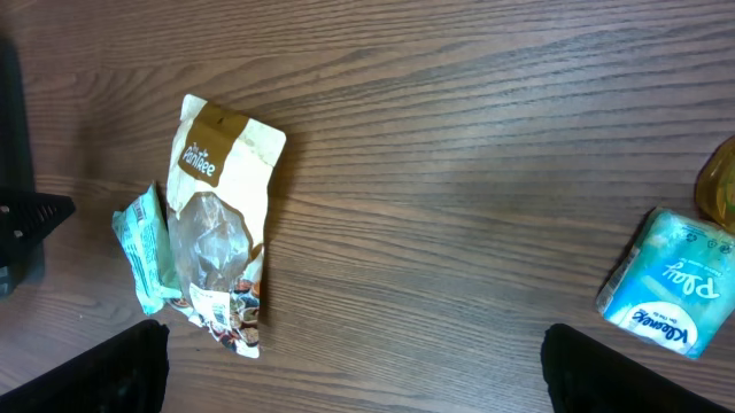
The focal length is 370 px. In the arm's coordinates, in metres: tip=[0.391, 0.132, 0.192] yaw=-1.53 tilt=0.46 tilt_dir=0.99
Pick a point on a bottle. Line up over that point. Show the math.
Bottle: at (716, 182)
Going straight down, the gripper lands at: (466, 210)
Offset right in the picture ≈ 0.140 m
Offset up in the picture ≈ 0.027 m
Picture right, in the arm's axes = (cos(yaw), sin(yaw)) = (cos(-1.53), sin(-1.53)) = (0.041, -0.999)
Picture up, in the arm's axes = (-sin(yaw), cos(yaw)) = (0.999, 0.041)
Move = offset right × picture right + offset up × picture up = 0.140 × (0.041, -0.999) + 0.027 × (0.999, 0.041) = (0.033, -0.139) m
Target = tip + move = (0.391, 0.132) + (0.033, -0.139) = (0.424, -0.007) m
Length of the move = √(0.033² + (-0.139)²) = 0.143 m
Lined up before moving (within 0.02 m)? 0.143 ≥ 0.02, so no
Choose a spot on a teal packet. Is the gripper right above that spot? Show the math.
Teal packet: at (139, 227)
Going straight down, the gripper lands at: (466, 210)
Offset right in the picture ≈ -0.330 m
Offset up in the picture ≈ -0.039 m
Picture right, in the arm's axes = (cos(yaw), sin(yaw)) = (cos(-1.53), sin(-1.53)) = (0.041, -0.999)
Picture up, in the arm's axes = (-sin(yaw), cos(yaw)) = (0.999, 0.041)
Move = offset right × picture right + offset up × picture up = -0.330 × (0.041, -0.999) + (-0.039) × (0.999, 0.041) = (-0.052, 0.328) m
Target = tip + move = (0.391, 0.132) + (-0.052, 0.328) = (0.339, 0.460) m
Length of the move = √((-0.052)² + 0.328²) = 0.332 m
Lined up (within 0.02 m)? 0.332 ≥ 0.02, so no
